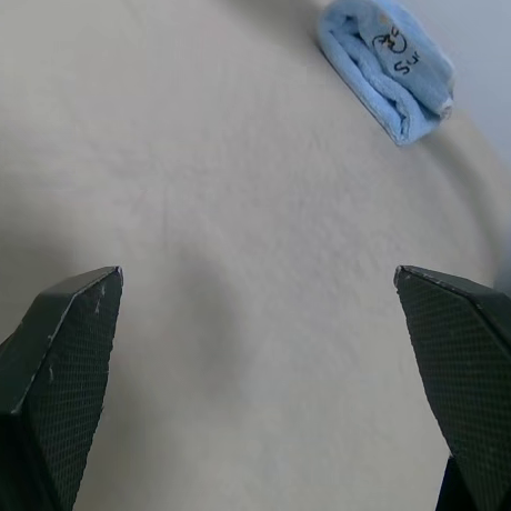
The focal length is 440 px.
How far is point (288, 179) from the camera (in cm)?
24.3
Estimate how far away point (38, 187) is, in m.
0.154
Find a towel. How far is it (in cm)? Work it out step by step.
Location: (379, 49)
Endpoints: (352, 90), (424, 32)
Apparent size = √((424 - 352)² + (90 - 32)²) = 92 px
Physical size ≈ 8.3 cm
Distance = focal length · physical size / apparent size = 440 · 8.3 / 92 = 39.7 cm
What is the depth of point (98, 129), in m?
0.186
